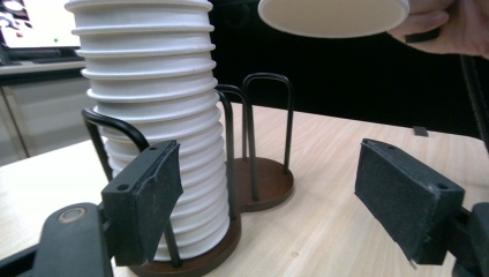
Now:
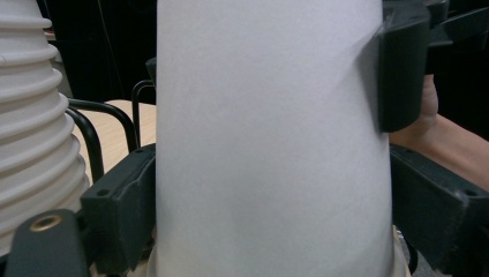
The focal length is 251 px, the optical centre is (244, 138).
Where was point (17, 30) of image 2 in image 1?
[203, 33]
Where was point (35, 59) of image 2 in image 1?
[208, 49]
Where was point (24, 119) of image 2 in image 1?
[202, 86]
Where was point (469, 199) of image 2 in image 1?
on the gripper
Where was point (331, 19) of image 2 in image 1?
out of view
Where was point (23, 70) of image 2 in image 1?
[203, 56]
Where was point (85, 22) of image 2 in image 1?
hidden
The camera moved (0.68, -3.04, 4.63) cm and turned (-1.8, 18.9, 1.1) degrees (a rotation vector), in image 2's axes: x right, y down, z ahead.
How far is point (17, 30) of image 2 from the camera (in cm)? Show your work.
Match in image 1: (203, 33)
Lens distortion: small
With the camera's turn undone = (203, 33) rotated by (1.8, -18.9, -1.1) degrees = (106, 12)
Disparity in x = 106 − 17 = 89 px
Pixels from centre = 106 − 244 = -138 px
Depth = (focal length × move right − pixels from centre × move ahead) / disparity = (251 × 0.68 − (-138) × 4.63) / 89 = (170.68 − (-638.94)) / 89 = 809.62 / 89 = 9.1 cm
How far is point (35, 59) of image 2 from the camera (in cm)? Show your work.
Match in image 1: (208, 49)
Lens distortion: small
With the camera's turn undone = (208, 49) rotated by (1.8, -18.9, -1.1) degrees = (113, 31)
Disparity in x = 113 − 35 = 78 px
Pixels from centre = 113 − 244 = -131 px
Depth = (focal length × move right − pixels from centre × move ahead) / disparity = (251 × 0.68 − (-131) × 4.63) / 78 = (170.68 − (-606.53)) / 78 = 777.21 / 78 = 10.0 cm
